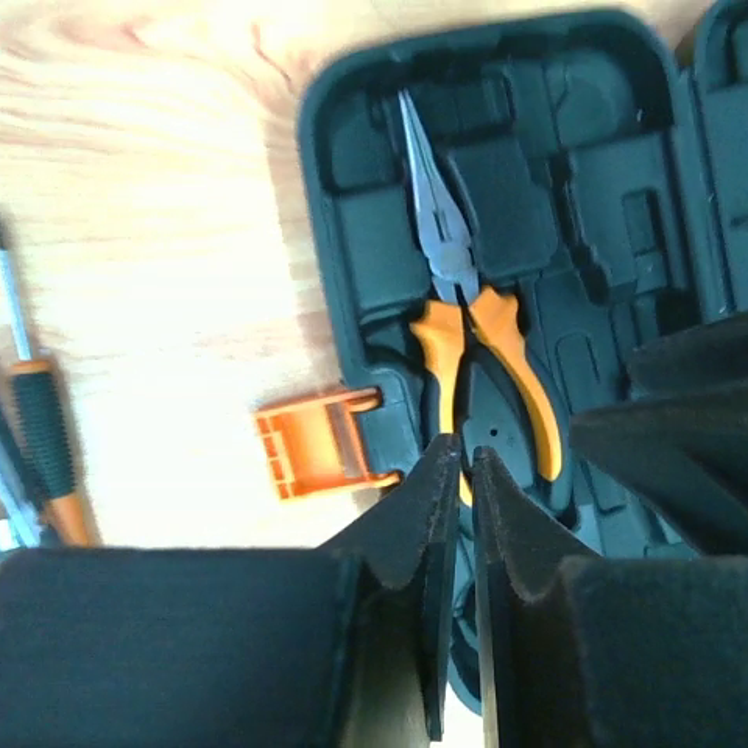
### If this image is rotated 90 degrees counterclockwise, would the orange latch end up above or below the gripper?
below

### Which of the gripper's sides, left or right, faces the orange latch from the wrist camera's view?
left

